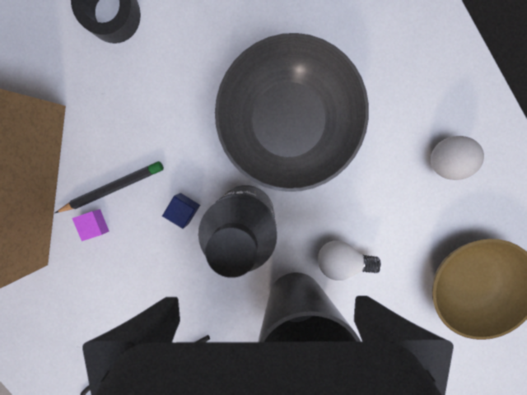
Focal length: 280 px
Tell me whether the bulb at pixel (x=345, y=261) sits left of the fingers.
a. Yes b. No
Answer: b
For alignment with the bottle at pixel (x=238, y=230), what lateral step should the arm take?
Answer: 0.016 metres left
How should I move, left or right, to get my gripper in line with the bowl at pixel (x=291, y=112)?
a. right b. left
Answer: a
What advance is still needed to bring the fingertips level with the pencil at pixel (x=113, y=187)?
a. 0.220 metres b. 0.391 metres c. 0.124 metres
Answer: c
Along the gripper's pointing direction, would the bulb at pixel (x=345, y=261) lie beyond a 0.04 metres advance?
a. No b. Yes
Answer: b
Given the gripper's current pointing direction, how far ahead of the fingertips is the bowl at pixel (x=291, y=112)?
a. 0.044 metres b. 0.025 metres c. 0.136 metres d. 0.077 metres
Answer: c
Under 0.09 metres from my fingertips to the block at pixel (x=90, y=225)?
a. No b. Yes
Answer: a
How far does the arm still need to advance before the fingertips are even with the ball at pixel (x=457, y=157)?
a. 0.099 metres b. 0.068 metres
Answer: a
